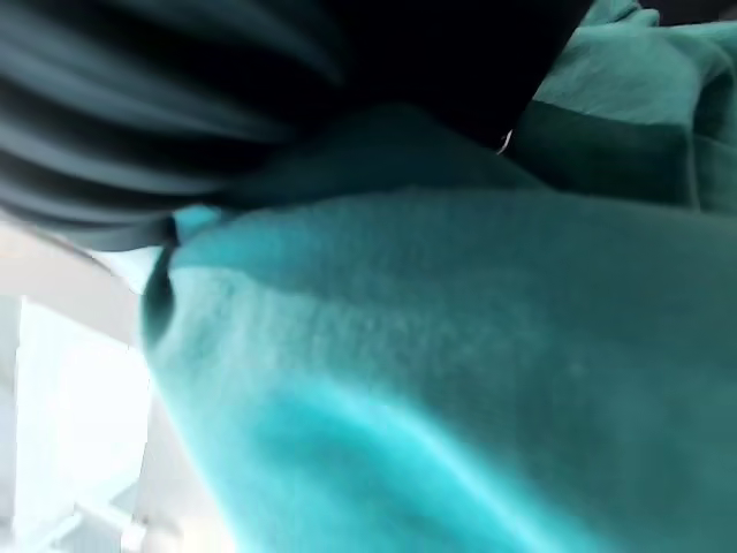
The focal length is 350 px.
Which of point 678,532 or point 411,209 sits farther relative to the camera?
point 411,209

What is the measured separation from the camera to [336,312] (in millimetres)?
61

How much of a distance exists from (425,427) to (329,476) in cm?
2.0

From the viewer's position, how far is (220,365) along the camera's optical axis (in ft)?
0.22

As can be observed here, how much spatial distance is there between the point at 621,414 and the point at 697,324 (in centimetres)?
1.7

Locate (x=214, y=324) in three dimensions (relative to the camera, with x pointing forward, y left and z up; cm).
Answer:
(7.1, 2.9, -0.7)

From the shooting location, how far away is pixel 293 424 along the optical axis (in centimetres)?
6.3

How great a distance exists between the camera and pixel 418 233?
61mm

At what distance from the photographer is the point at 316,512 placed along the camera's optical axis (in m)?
0.06

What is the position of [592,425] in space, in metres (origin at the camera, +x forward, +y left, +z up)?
(0.047, -0.032, -0.018)

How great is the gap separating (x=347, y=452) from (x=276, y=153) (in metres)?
0.06

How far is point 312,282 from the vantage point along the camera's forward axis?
0.06 meters

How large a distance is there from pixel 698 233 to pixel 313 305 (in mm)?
63

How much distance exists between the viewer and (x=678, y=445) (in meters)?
0.04

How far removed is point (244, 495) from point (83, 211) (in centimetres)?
5.9

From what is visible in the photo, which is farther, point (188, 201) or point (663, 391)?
point (188, 201)

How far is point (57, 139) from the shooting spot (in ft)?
0.16

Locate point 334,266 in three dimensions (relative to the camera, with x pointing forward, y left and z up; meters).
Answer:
(0.063, 0.004, 0.004)

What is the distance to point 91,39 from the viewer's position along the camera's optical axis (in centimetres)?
3.9

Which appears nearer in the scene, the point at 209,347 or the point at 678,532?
the point at 678,532

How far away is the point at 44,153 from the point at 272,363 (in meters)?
0.05
